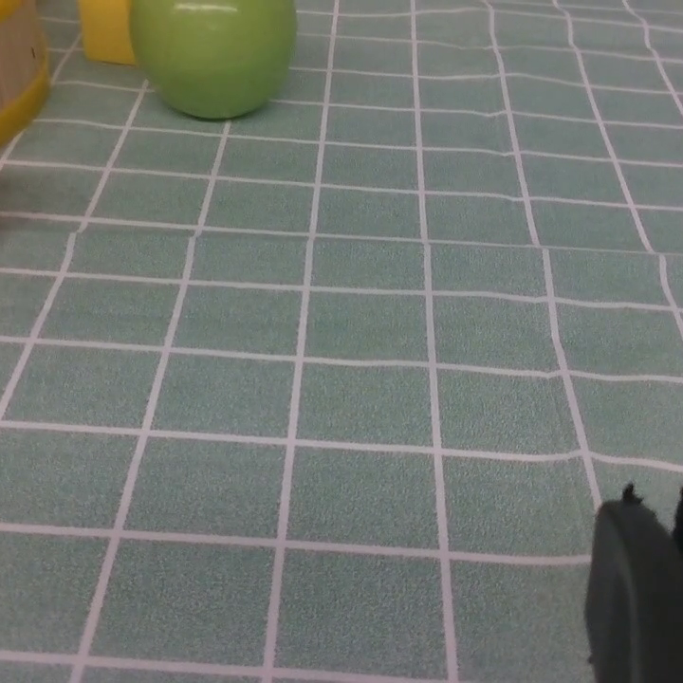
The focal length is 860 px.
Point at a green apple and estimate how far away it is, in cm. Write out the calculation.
Position in the image: (212, 46)
Edge pixels: (136, 59), (291, 59)
Span in the image = 291 - 136 = 155 px
Actual span ~ 7.6 cm
Depth = focal length * actual span / span in the image = 860 * 7.6 / 155 = 42.2 cm
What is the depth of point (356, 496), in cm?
26.4
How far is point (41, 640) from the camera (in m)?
0.231
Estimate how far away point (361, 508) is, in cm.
26.0
